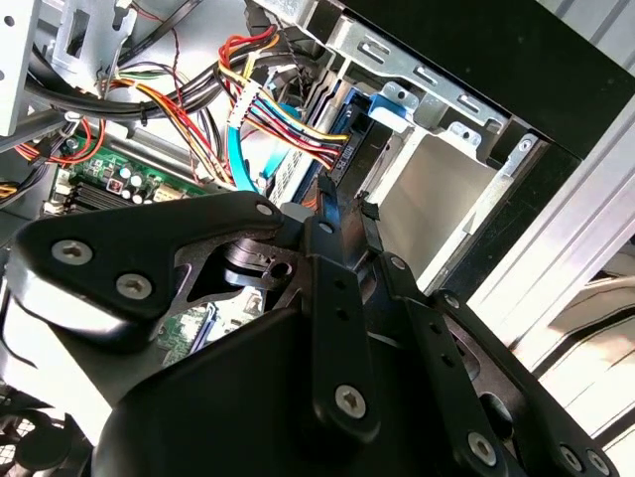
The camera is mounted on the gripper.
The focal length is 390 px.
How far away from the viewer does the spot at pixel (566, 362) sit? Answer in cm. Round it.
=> 43 cm
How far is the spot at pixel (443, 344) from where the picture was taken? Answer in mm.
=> 89 mm
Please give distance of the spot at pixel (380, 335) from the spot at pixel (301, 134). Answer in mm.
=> 102 mm
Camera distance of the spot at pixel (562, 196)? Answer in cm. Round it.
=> 38 cm
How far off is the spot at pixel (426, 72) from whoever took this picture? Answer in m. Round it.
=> 0.15 m
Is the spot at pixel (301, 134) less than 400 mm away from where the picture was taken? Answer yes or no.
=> yes
